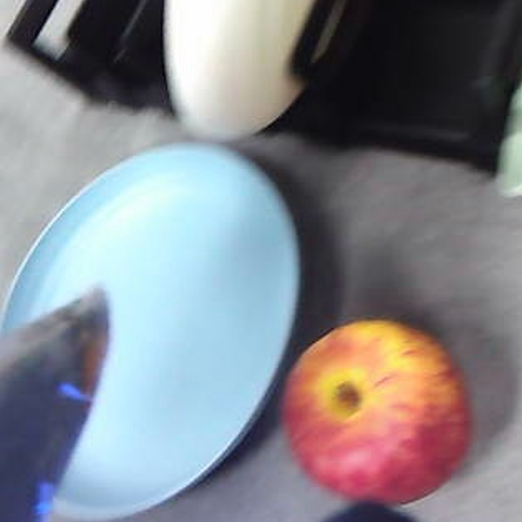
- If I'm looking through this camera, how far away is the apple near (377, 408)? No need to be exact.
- It's about 28cm away.
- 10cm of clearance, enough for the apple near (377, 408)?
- Yep.
